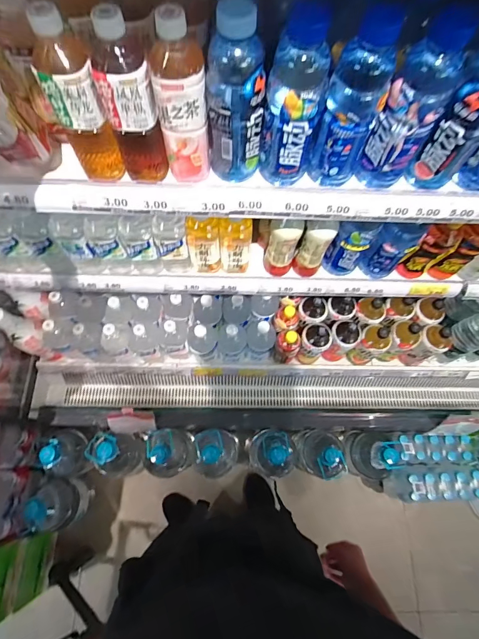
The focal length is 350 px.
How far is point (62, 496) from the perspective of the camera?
1.187 m

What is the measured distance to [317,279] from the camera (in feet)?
2.707

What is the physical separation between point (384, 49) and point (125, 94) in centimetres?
28.1

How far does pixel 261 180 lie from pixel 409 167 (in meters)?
0.221

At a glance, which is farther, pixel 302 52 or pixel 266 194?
pixel 266 194

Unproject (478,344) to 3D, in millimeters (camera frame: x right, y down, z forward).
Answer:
(683, 71, 1000)

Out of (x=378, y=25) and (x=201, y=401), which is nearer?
(x=378, y=25)

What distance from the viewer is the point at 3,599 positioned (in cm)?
104.6

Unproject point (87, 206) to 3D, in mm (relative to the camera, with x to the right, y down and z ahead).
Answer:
(-232, -173, 537)

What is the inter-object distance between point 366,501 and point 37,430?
4.204 ft

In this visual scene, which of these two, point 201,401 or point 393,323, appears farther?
point 201,401

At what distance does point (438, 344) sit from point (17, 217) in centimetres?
109.5

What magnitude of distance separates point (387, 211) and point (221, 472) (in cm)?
106.7

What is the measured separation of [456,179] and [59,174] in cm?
61.1

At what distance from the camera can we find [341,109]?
41.9 centimetres

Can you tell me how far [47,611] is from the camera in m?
1.331

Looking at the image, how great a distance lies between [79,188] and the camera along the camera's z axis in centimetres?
51.9

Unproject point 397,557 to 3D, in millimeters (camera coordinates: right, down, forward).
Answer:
(616, 928, 1366)

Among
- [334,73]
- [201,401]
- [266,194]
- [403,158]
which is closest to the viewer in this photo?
[334,73]

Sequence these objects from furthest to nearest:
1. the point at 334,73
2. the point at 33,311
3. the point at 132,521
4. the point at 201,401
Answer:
the point at 132,521 → the point at 201,401 → the point at 33,311 → the point at 334,73

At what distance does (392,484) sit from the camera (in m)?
1.347

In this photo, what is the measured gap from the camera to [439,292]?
2.756 ft

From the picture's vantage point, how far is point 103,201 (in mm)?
530
